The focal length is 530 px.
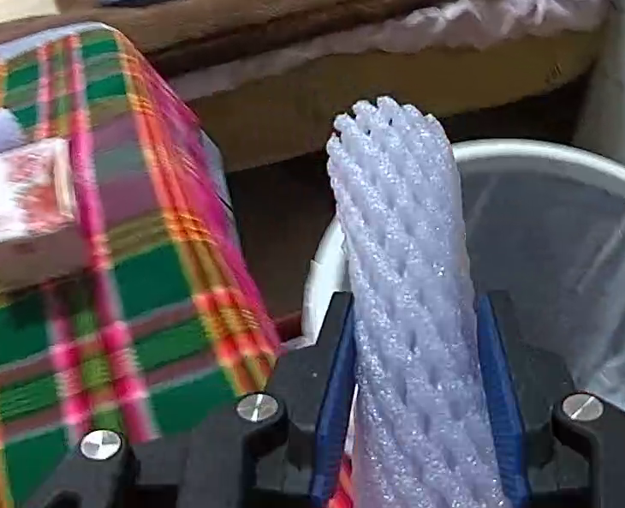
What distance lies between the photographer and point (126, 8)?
608mm

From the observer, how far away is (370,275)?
10.7cm

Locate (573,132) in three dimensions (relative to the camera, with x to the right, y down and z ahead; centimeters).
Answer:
(52.5, -24.0, 95.4)

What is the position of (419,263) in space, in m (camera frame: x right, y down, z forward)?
(0.022, 0.002, 0.106)

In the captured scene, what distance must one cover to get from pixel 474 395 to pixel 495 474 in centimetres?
1.6

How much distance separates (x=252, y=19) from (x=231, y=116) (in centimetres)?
12.6

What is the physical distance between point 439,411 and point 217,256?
0.188 meters

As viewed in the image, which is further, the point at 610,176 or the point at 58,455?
the point at 610,176

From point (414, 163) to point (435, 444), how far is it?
0.064 m

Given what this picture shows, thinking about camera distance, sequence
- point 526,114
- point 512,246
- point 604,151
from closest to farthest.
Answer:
1. point 512,246
2. point 604,151
3. point 526,114

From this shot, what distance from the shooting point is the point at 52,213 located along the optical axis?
0.232 m

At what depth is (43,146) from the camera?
10.19 inches

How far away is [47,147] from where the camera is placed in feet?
0.850

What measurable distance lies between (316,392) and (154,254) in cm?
18.7

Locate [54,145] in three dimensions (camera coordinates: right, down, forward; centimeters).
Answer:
(-14.3, -5.3, 26.0)

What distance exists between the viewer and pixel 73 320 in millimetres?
233

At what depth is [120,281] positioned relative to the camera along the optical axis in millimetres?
248

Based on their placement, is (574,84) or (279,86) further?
(574,84)

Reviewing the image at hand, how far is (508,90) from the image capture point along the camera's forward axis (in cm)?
81.7

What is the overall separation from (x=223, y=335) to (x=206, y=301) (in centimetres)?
2.1

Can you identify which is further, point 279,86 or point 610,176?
point 279,86

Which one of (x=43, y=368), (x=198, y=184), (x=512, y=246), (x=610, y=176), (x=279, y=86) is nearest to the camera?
(x=43, y=368)

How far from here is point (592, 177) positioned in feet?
0.966
